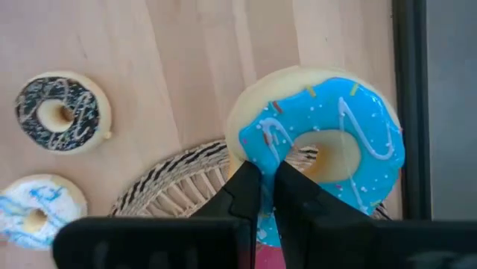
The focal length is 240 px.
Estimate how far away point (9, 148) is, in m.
0.26
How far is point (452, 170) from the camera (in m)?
0.29
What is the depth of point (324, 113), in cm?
9.2
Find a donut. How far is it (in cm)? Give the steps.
Pixel: (62, 107)
Edges: (62, 71), (62, 153)
Apparent span = 153 − 71 = 82 px
True span ≈ 7.9 cm
Depth = focal length × true span / apparent span = 240 × 7.9 / 82 = 23.1 cm
